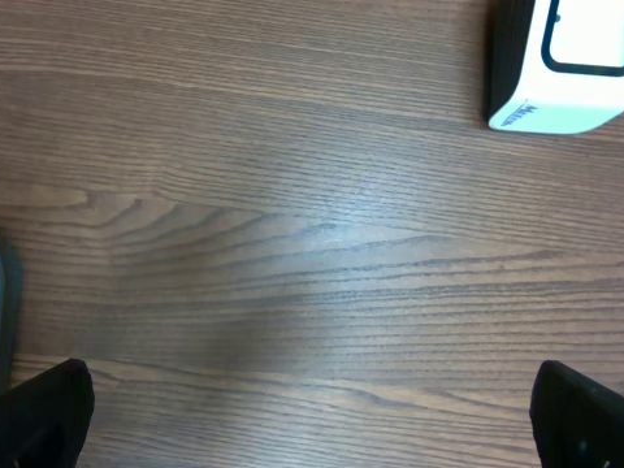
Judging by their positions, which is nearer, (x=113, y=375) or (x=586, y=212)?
(x=113, y=375)

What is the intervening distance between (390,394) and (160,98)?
0.952 ft

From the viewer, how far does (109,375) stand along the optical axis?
30.9cm

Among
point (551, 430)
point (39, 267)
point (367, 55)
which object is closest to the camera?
point (551, 430)

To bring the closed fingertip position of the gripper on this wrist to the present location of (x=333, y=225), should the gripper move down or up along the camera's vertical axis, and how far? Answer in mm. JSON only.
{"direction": "up", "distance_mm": 41}

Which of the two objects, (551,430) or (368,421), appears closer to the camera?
(551,430)

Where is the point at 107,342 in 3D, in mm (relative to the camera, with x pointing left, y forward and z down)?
(152, 310, 81)

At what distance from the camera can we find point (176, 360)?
1.030 ft

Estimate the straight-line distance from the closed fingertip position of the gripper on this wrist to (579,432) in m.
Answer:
0.054

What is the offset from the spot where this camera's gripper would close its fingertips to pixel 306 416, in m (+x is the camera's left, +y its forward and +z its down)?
(0.002, 0.226, 0.105)

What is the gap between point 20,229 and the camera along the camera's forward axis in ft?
1.008

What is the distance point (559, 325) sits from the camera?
0.344 meters

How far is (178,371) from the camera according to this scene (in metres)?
0.314

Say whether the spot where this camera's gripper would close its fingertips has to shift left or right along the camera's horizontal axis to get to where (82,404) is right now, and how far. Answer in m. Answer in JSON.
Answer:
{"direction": "left", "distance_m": 0.048}

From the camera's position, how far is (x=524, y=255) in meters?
0.344

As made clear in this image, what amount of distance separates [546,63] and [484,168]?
0.088 meters

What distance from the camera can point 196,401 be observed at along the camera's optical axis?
1.030ft

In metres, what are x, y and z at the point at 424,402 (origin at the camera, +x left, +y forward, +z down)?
(-0.088, 0.331, 0.132)

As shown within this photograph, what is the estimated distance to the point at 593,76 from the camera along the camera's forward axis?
286mm

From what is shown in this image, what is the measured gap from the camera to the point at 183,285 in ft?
1.040

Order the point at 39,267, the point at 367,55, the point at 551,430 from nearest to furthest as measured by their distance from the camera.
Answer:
the point at 551,430, the point at 39,267, the point at 367,55

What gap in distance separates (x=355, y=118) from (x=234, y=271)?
0.152 m

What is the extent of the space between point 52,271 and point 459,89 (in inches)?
13.65

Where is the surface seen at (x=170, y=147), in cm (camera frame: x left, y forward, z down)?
(10.8, 32.1, -6.6)

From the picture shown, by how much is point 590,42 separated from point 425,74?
0.367ft

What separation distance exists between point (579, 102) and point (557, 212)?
3.73 inches
